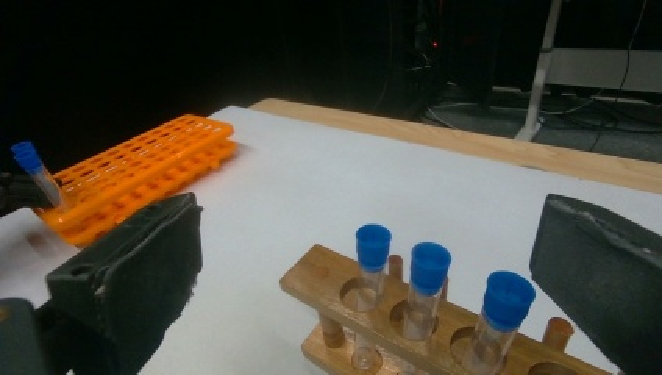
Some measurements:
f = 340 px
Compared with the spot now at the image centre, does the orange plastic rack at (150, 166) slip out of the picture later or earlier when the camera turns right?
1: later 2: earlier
2
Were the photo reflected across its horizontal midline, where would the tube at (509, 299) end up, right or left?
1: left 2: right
2
